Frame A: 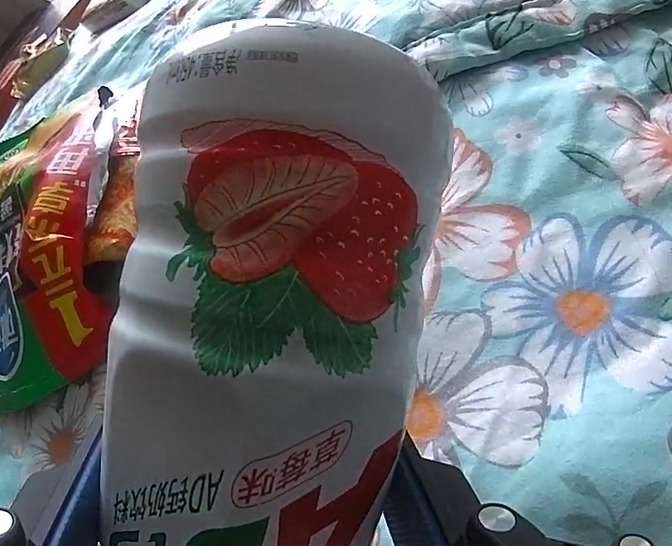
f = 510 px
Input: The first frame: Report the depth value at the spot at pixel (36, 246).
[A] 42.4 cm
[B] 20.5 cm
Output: [B]
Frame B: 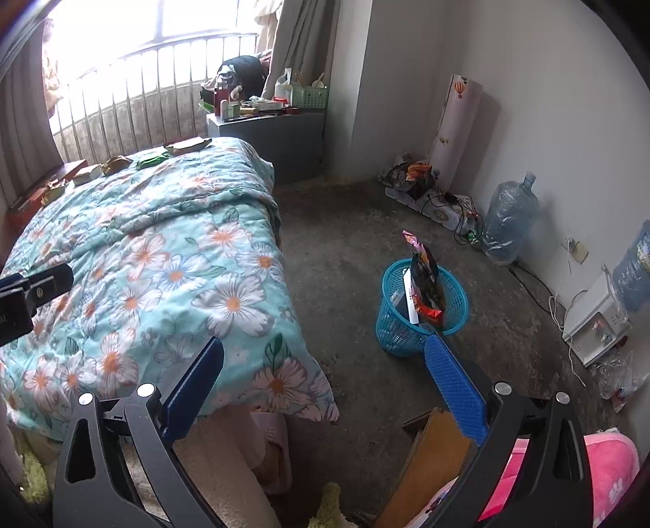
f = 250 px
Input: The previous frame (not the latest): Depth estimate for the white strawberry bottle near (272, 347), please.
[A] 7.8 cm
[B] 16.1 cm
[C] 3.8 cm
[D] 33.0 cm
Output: [A]
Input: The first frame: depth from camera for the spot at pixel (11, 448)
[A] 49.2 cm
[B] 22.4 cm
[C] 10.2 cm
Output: [B]
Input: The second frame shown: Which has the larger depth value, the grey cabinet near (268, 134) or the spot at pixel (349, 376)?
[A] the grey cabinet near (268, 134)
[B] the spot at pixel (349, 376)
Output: [A]
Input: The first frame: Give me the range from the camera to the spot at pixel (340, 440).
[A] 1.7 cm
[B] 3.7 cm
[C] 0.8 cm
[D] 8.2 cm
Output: [D]
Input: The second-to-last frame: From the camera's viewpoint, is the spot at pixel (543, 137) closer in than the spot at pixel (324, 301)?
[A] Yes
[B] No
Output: [B]
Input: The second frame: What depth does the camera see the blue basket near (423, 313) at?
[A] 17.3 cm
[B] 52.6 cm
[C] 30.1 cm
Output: [B]
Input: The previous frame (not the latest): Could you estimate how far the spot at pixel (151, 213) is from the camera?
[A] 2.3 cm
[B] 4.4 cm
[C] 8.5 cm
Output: [C]
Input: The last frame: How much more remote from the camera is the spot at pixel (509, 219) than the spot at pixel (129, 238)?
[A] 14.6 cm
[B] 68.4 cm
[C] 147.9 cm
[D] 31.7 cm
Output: [B]
